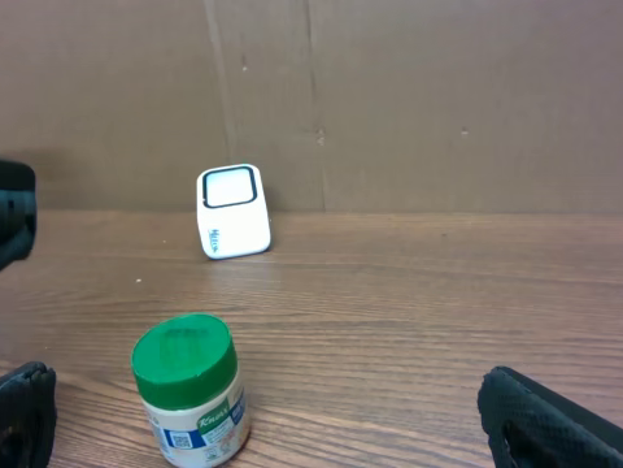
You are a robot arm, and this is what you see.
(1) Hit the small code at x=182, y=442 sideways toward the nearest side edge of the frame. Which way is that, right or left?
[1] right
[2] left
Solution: [2]
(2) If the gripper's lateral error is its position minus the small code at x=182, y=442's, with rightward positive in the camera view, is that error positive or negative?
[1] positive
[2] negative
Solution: [1]
